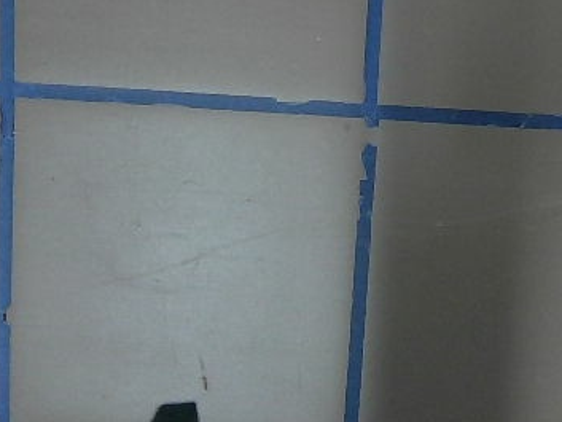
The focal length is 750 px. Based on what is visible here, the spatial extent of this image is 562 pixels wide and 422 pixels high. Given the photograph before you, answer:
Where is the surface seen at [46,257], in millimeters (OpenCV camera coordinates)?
(-158, 30, 535)

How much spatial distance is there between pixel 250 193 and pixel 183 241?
57 millimetres

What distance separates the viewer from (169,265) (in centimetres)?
52.8

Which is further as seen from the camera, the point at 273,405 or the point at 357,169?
the point at 273,405

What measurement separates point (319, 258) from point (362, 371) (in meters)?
0.087

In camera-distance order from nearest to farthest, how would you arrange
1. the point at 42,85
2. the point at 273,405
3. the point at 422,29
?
the point at 422,29
the point at 42,85
the point at 273,405

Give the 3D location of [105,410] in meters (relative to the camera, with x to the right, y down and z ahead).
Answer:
(-0.121, 0.139, 0.556)

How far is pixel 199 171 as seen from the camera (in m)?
0.511

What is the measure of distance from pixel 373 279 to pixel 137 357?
0.173 metres

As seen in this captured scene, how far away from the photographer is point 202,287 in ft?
1.735

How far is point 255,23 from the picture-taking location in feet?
1.591

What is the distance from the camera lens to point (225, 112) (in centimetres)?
50.0

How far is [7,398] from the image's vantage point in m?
0.561

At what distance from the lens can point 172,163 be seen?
0.511m

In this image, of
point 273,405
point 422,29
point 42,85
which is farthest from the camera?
point 273,405

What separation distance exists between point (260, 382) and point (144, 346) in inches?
3.33

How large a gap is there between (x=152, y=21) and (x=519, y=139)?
25.6 centimetres

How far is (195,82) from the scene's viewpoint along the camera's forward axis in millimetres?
498

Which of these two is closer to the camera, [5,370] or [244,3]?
[244,3]

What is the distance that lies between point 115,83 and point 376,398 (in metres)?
0.281

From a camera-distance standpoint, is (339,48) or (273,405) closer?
(339,48)

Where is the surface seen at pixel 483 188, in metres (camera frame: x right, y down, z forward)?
(0.137, -0.015, 0.494)

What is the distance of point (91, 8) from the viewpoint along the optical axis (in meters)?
0.493
